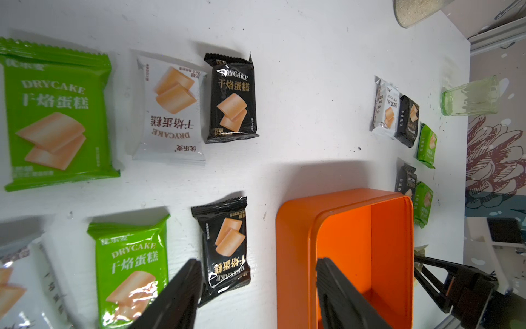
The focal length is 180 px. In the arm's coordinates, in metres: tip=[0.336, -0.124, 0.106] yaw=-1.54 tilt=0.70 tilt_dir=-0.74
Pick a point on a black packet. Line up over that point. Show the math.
Black packet: pixel (224, 247)
Going straight down, the gripper lands at: (214, 223)
Error right in the image ≈ 0.009 m
Error up in the image ≈ -0.022 m
Image right, in the arm's axes = (cos(yaw), sin(yaw)) = (cos(-1.54), sin(-1.54)) = (0.031, -1.000)
Image up, in the arm's axes = (-sin(yaw), cos(yaw)) = (1.000, 0.031)
Move = error right · image right + error up · image up = 0.009 · (0.031, -1.000) + (-0.022) · (1.000, 0.031) = (-0.022, -0.010) m
Goal = tip + move = (0.336, -0.124) + (-0.022, -0.010) = (0.314, -0.134) m
Distance to move = √((-0.022)² + (-0.010)²) = 0.024 m
Already lined up (within 0.02 m)? 0.024 ≥ 0.02, so no
